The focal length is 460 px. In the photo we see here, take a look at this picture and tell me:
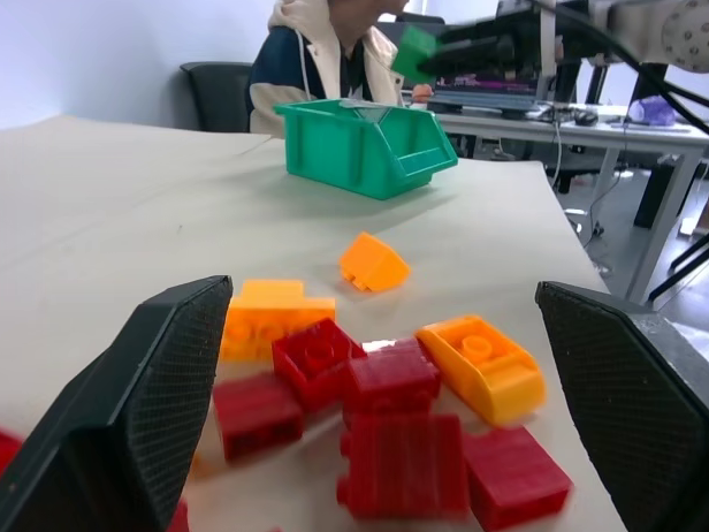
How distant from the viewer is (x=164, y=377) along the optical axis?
0.067m

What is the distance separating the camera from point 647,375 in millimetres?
66

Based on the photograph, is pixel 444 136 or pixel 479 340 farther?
pixel 444 136

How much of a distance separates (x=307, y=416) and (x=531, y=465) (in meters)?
0.093

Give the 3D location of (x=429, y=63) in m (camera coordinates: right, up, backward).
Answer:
(0.064, 0.171, -0.383)

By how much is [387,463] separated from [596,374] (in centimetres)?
10.2

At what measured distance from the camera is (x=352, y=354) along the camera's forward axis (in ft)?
0.697

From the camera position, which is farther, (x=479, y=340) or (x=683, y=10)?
(x=683, y=10)

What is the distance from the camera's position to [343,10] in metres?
0.951

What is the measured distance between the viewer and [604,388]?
0.242 ft

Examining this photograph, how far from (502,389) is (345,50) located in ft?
3.151

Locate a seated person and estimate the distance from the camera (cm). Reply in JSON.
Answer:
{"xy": [332, 46], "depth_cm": 95.8}

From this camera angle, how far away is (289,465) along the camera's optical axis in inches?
7.02

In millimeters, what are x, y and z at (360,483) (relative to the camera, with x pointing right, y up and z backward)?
(2, -74, -155)

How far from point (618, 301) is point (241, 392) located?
156mm

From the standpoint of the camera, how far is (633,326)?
73mm

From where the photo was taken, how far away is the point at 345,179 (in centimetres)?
52.6

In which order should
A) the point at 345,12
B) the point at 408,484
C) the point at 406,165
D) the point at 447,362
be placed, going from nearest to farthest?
the point at 408,484 → the point at 447,362 → the point at 406,165 → the point at 345,12
